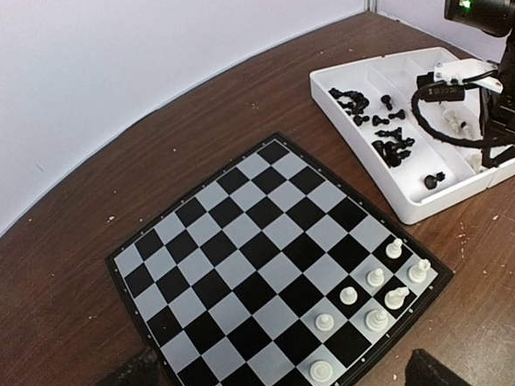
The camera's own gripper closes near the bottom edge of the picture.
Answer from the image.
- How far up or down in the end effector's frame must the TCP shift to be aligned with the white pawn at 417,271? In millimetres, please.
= down 66
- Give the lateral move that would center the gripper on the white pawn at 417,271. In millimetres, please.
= right 127
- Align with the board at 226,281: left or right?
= left
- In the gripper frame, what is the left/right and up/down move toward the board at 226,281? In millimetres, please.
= left 57 and down 91
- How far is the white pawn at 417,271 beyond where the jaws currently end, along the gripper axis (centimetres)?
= 15.1
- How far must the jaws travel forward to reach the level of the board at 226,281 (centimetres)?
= 17.1
